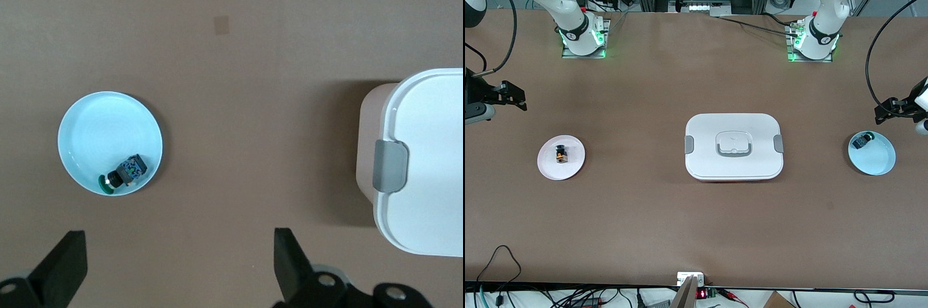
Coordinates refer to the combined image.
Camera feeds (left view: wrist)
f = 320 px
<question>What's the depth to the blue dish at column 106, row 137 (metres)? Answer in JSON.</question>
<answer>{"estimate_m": 0.56}</answer>
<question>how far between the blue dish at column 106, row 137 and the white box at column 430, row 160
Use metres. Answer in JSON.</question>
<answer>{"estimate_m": 0.48}</answer>
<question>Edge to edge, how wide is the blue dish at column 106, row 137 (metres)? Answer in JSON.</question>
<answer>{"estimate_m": 0.19}</answer>
